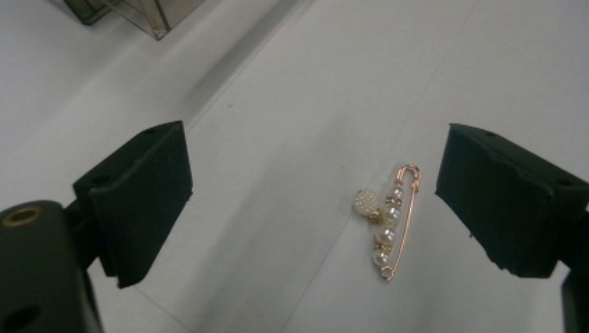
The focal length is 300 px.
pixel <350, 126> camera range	16.0cm
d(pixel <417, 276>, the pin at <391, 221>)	2.7cm
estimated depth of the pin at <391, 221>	14.3cm
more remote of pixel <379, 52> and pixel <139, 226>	Pixel <379, 52>
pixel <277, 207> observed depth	14.5cm
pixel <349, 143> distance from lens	15.6cm
